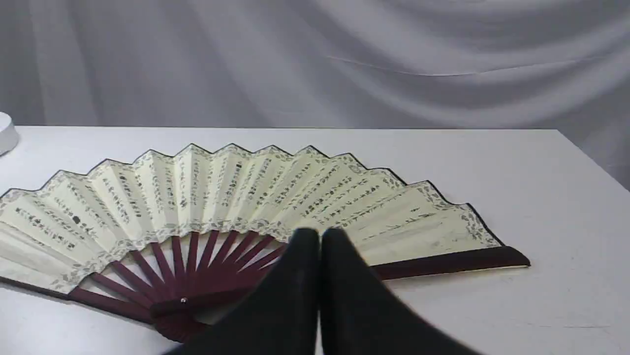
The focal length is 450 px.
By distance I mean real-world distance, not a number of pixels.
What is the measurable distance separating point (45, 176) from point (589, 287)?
0.607 metres

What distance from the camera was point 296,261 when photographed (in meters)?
0.095

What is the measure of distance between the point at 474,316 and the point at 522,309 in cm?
4.3

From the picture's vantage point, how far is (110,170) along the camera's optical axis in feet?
1.857

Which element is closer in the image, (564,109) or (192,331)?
(192,331)

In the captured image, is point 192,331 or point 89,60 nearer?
point 192,331

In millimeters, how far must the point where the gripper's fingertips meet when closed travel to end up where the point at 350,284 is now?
36

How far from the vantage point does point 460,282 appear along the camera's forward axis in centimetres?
40.1

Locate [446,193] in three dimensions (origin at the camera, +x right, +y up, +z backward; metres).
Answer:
(0.149, -0.047, -0.531)

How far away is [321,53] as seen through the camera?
46.21 inches

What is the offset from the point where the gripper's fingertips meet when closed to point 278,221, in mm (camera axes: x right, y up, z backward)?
(-44, -42, -355)

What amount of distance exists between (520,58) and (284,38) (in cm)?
62.2

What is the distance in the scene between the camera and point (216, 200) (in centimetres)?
50.7

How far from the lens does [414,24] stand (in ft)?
3.729

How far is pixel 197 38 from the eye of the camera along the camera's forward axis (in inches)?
44.54

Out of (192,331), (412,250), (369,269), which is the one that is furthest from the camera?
(412,250)

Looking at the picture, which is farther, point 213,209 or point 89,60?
point 89,60

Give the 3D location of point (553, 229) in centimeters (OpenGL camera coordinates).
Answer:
(24.3, -7.9, -47.1)

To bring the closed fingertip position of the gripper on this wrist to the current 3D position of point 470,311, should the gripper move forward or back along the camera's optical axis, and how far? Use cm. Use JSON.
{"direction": "forward", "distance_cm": 25.0}

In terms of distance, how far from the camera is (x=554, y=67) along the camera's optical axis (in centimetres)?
121.5

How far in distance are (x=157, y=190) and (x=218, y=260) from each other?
0.158m

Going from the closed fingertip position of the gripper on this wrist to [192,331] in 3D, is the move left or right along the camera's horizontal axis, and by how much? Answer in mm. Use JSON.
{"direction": "left", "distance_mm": 95}

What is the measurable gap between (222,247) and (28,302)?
16.4 centimetres

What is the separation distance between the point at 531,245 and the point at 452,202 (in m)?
0.095

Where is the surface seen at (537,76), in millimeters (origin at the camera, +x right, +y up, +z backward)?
(589, 208, -1228)

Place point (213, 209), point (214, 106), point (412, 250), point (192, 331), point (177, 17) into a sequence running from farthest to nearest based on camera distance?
1. point (214, 106)
2. point (177, 17)
3. point (213, 209)
4. point (412, 250)
5. point (192, 331)

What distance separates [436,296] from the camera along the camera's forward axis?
0.385 metres
